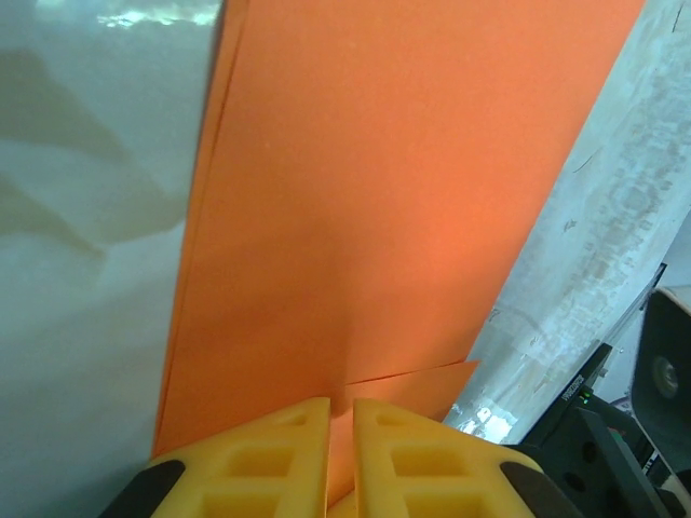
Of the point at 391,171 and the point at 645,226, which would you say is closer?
the point at 391,171

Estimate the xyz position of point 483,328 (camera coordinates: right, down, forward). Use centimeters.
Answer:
(5.0, 2.3, 14.8)

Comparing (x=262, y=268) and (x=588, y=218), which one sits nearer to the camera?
(x=262, y=268)

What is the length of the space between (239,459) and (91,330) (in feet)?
0.111

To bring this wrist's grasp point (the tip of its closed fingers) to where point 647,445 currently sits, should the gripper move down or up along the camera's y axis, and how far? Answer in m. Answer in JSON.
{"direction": "down", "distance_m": 0.114}

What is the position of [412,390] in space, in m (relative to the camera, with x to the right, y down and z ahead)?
(0.022, 0.037, 0.123)

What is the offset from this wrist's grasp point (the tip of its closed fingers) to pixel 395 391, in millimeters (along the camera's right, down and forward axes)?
(15, 0, 21)

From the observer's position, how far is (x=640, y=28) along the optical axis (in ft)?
0.419

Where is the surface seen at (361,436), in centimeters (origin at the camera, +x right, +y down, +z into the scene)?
(0.4, 3.0, 7.3)

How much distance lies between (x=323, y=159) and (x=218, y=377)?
0.124 ft

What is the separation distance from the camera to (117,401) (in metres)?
0.056

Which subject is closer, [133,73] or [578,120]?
[133,73]

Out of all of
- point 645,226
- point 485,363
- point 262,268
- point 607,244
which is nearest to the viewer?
point 262,268

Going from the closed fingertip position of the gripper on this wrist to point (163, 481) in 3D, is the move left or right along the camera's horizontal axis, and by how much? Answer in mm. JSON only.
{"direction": "left", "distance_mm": 25}

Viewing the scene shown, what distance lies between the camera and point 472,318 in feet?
0.433

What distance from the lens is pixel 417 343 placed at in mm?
112

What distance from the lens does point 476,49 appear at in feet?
0.243

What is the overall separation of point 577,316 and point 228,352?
0.870 ft

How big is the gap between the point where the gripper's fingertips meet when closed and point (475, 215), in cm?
5.7

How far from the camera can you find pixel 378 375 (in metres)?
0.105

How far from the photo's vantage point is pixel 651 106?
0.175 m

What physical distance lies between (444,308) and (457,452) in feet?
0.166

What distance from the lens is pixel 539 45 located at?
0.087 meters

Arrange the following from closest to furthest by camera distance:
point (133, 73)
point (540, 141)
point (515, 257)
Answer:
1. point (133, 73)
2. point (540, 141)
3. point (515, 257)

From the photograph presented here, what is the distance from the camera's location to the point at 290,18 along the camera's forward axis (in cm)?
4.9

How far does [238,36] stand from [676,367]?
0.110 metres

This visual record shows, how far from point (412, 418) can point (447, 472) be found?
12mm
